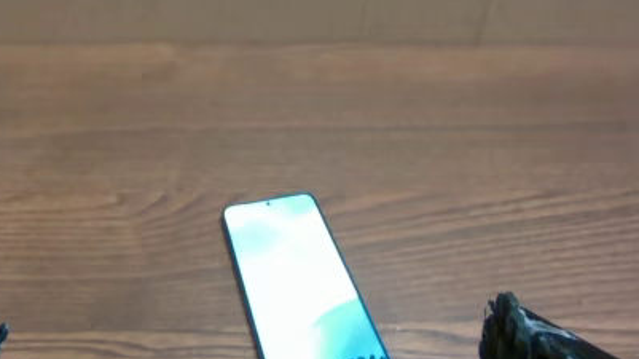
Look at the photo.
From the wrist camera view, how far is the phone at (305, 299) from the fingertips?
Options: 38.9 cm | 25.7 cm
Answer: 25.7 cm
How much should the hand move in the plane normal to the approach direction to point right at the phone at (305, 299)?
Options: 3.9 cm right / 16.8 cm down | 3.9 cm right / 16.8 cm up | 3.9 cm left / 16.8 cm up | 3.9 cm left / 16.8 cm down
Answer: 3.9 cm right / 16.8 cm down
